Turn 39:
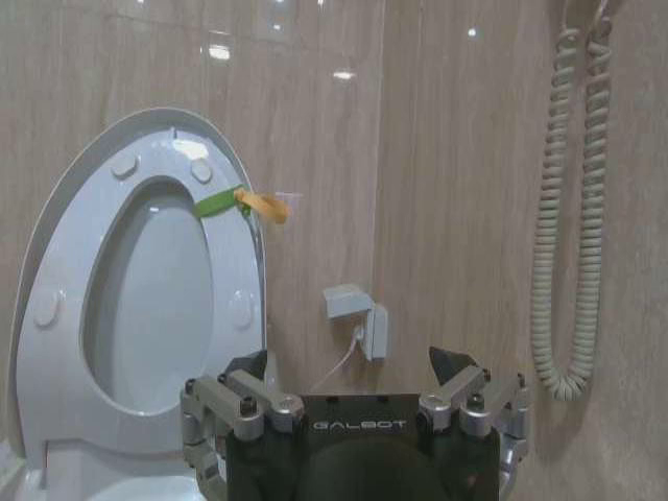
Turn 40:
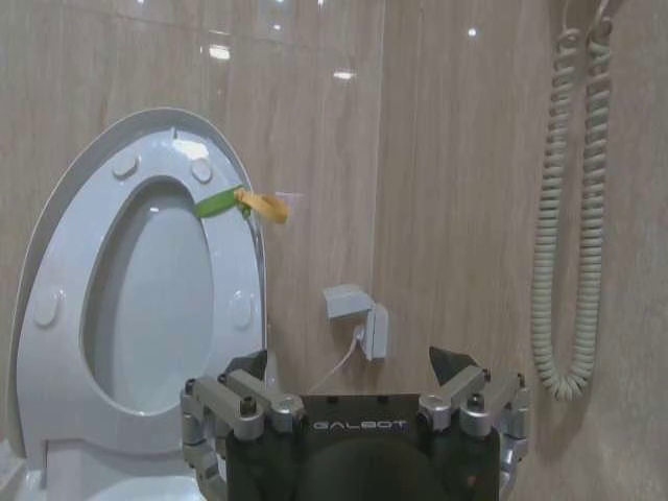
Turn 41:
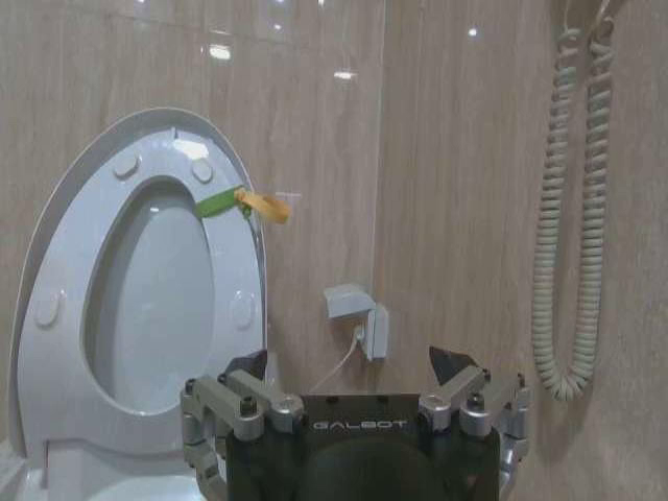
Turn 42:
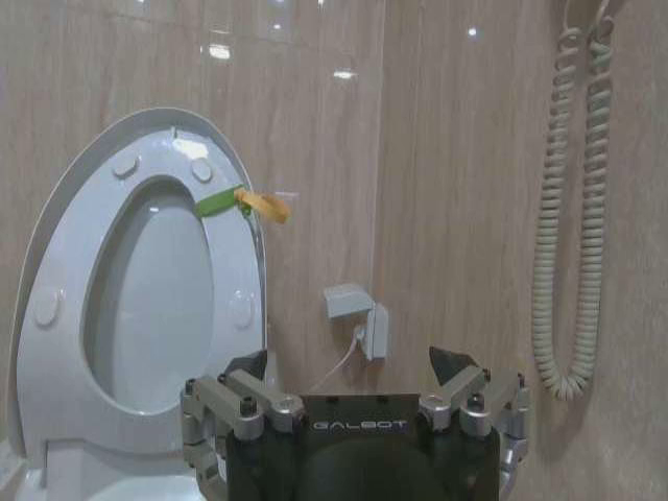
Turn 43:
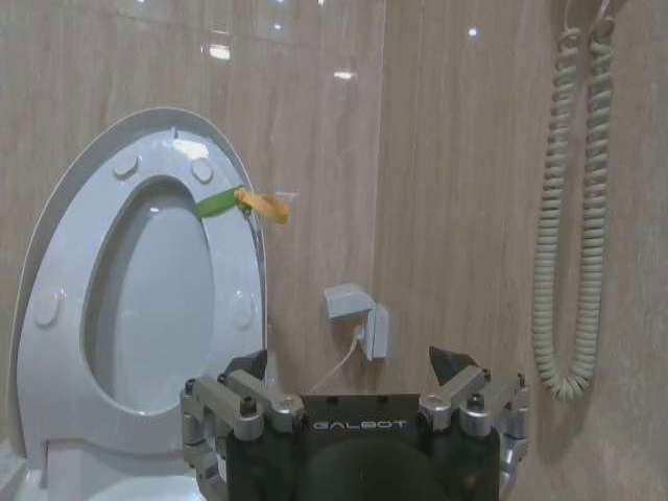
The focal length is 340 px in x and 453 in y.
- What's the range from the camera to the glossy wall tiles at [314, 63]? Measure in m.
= 0.926
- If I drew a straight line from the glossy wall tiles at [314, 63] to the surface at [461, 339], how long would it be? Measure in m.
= 0.685
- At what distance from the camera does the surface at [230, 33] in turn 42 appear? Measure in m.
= 0.878
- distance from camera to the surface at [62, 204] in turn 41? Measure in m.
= 0.567
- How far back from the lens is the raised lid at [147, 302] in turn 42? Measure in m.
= 0.608
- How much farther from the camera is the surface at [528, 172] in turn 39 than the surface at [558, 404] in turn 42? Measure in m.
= 0.053
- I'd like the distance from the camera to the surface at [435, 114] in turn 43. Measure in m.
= 0.643
